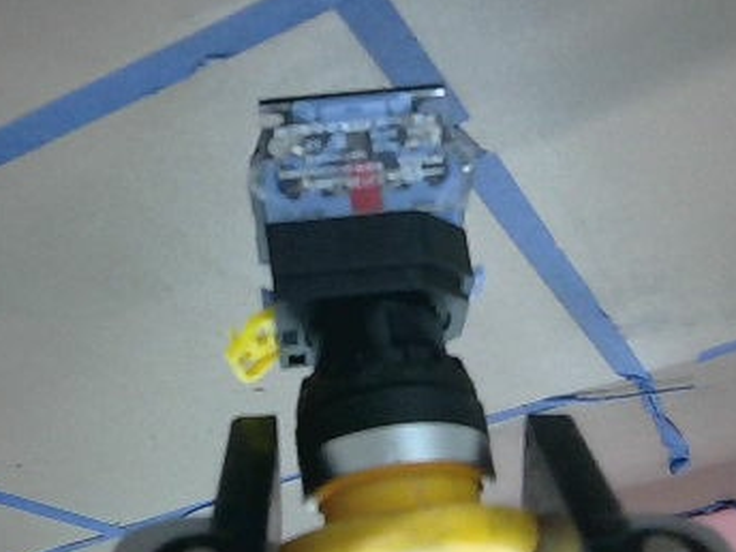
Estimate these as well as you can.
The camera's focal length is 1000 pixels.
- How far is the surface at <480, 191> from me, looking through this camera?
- 235 mm
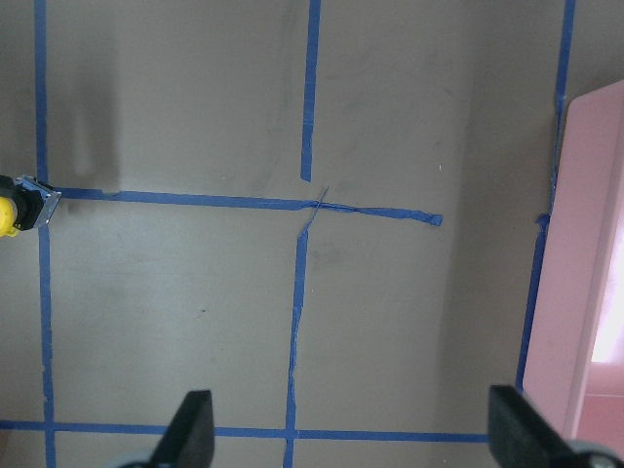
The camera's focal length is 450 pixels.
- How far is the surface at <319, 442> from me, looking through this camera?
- 469 mm
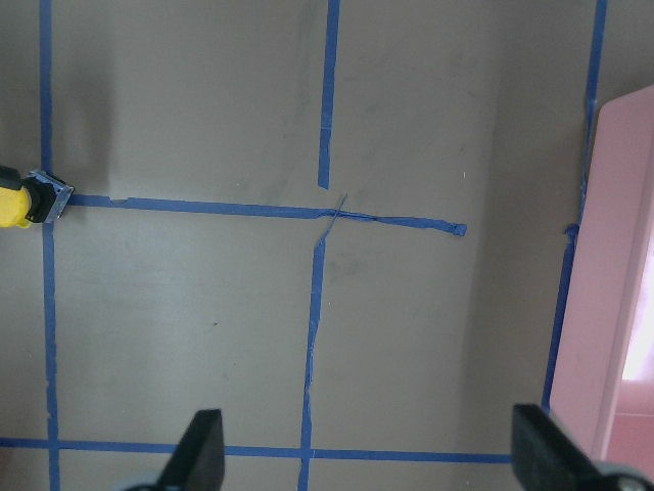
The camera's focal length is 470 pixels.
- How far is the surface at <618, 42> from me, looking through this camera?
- 419 mm
